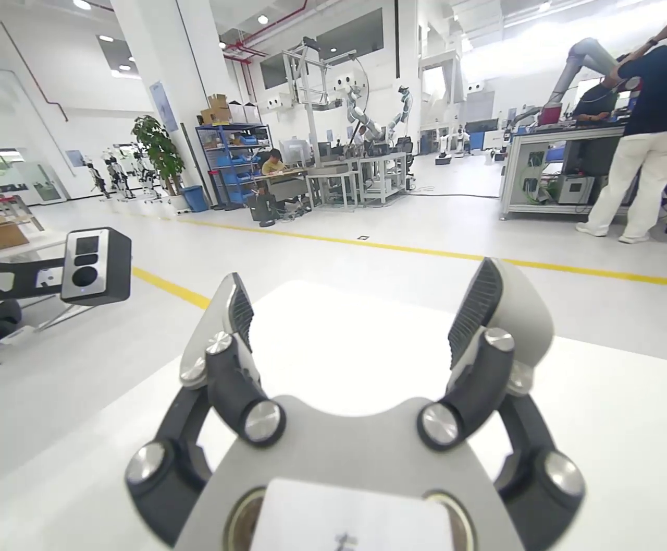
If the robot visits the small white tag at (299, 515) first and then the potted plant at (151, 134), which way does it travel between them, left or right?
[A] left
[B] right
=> [A] left
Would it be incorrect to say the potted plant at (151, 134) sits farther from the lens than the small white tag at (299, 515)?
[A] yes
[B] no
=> [B] no
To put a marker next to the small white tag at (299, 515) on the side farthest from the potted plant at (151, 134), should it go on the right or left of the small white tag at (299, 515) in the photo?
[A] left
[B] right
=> [B] right
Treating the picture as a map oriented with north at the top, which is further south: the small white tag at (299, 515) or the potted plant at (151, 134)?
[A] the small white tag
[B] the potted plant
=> [A] the small white tag
